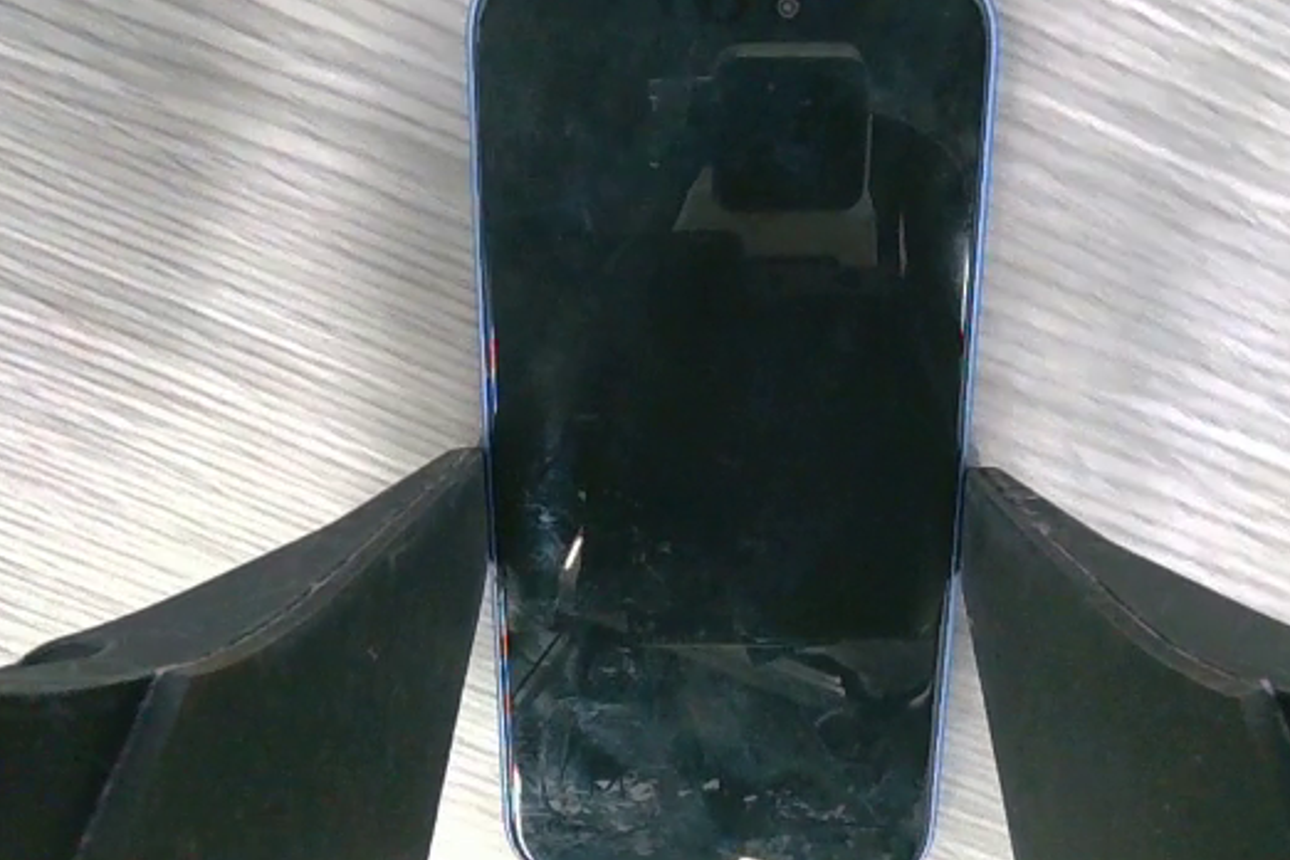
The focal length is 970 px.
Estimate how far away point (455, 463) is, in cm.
13.9
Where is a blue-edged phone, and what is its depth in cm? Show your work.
Pixel: (727, 406)
Endpoints: (484, 411), (968, 418)
Size in pixels = √((968 - 484)² + (418 - 411)²) = 484 px
Actual size ≈ 7.1 cm
Distance = focal length × actual size / size in pixels = 970 × 7.1 / 484 = 14.2 cm
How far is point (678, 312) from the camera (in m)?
0.138
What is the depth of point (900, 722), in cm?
15.3
